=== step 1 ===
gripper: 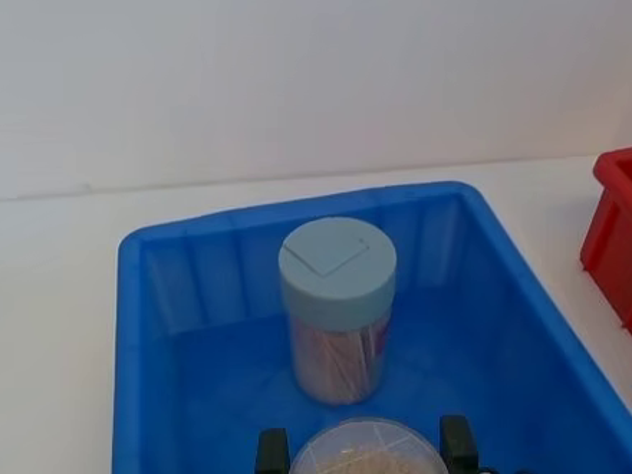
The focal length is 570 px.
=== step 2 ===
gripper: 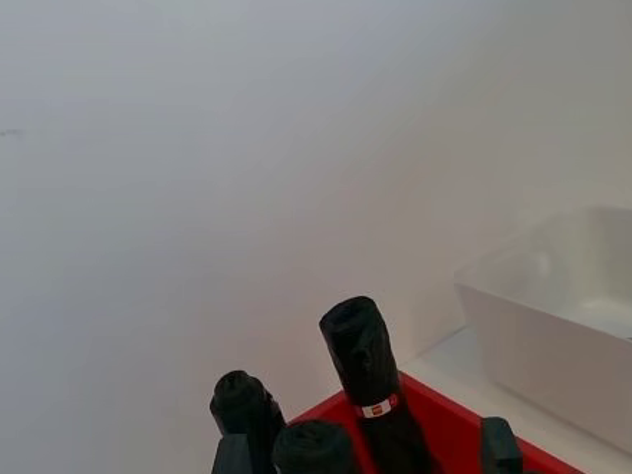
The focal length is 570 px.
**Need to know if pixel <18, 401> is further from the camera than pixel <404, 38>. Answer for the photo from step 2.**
no

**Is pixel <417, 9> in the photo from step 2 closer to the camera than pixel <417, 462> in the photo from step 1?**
no

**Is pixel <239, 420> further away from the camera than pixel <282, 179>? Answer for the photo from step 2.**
no

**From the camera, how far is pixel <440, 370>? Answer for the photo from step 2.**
59.5 centimeters

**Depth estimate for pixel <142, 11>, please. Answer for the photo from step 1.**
32.6 centimeters

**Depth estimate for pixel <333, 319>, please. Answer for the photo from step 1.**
22.4 centimeters

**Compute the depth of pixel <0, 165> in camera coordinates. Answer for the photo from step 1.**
38.0 centimeters

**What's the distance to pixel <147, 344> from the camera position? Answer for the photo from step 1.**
22.9 centimeters

